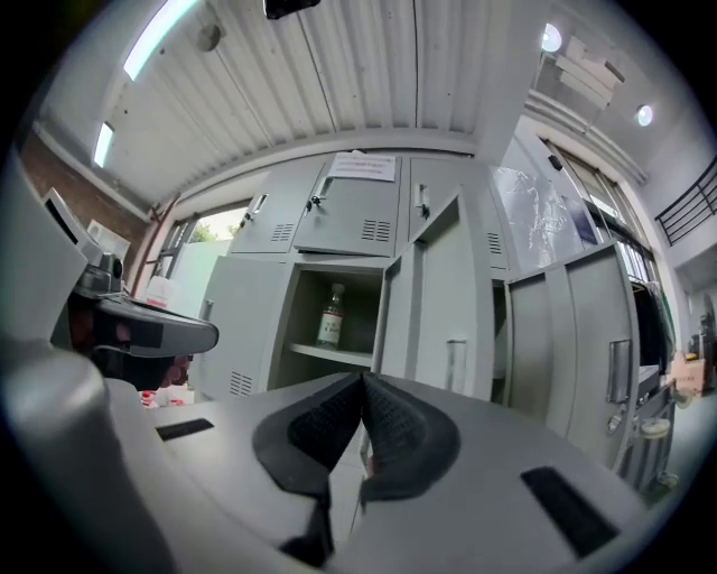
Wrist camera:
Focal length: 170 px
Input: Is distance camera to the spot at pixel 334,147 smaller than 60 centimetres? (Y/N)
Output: N
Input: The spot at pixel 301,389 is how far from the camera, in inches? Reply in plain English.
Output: The estimated depth of the spot at pixel 301,389 from the camera is 3.1 inches.
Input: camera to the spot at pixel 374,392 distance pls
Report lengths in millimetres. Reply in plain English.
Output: In camera coordinates, the spot at pixel 374,392 has a depth of 92 millimetres.
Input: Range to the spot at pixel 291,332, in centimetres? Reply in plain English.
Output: In this image, the depth of the spot at pixel 291,332 is roughly 43.6 centimetres.
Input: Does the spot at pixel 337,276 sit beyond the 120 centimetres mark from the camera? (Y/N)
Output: N
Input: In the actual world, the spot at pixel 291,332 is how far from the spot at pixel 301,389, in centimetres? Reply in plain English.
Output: From the spot at pixel 291,332 to the spot at pixel 301,389 it is 39.7 centimetres.
